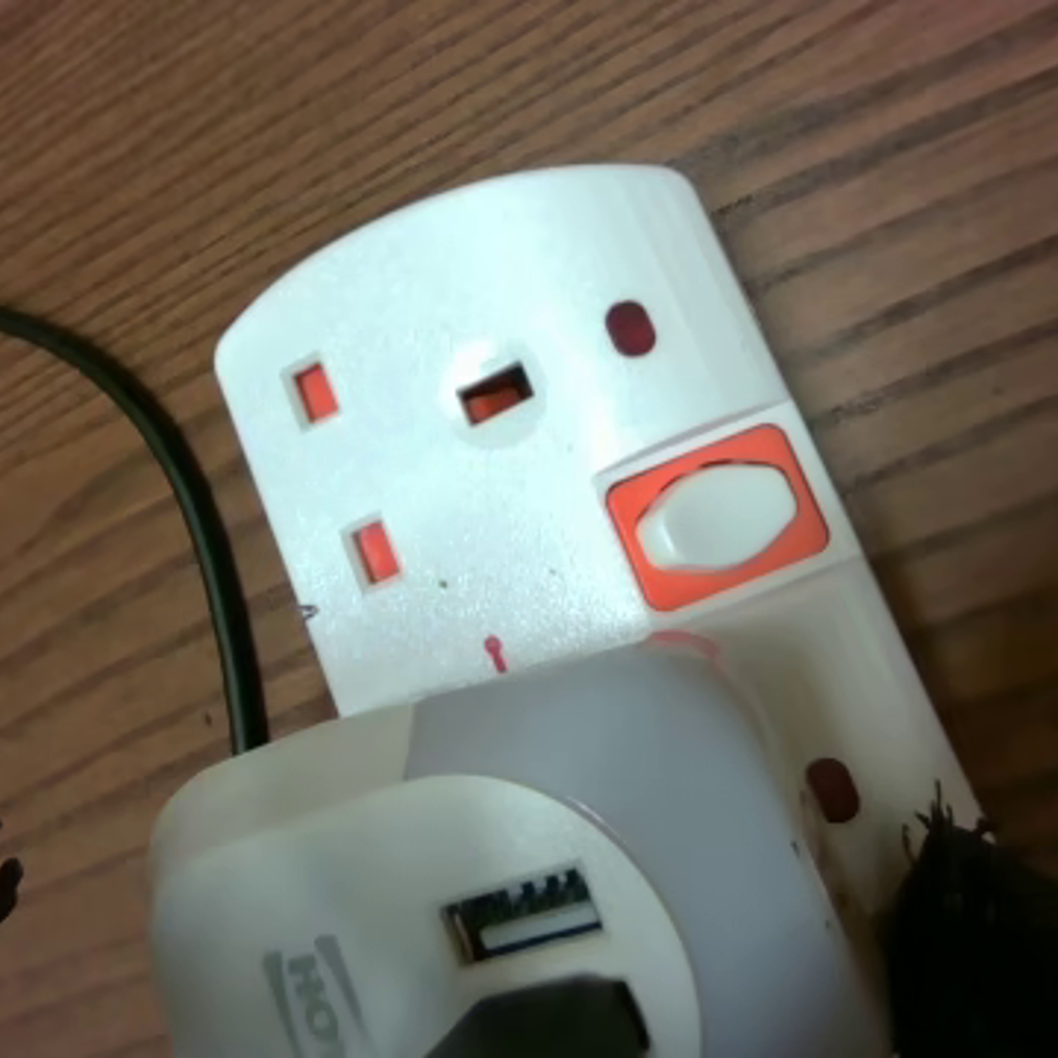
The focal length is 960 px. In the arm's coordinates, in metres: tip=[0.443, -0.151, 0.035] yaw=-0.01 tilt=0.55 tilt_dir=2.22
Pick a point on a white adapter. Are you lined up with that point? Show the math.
White adapter: pixel (551, 498)
Where the gripper would land: (444, 874)
Offset right in the picture ≈ 0.006 m
Offset up in the picture ≈ 0.038 m
Picture right, in the arm's axes = (cos(yaw), sin(yaw)) = (cos(-0.01), sin(-0.01)) = (1.000, -0.010)
Picture up, in the arm's axes = (-sin(yaw), cos(yaw)) = (0.010, 1.000)
Move = offset right × picture right + offset up × picture up = 0.006 × (1.000, -0.010) + 0.038 × (0.010, 1.000) = (0.006, 0.038) m
Target = tip + move = (0.443, -0.151) + (0.006, 0.038) = (0.449, -0.113) m
Length of the move = √(0.006² + 0.038²) = 0.038 m
Lined up (within 0.02 m)? 0.038 ≥ 0.02, so no
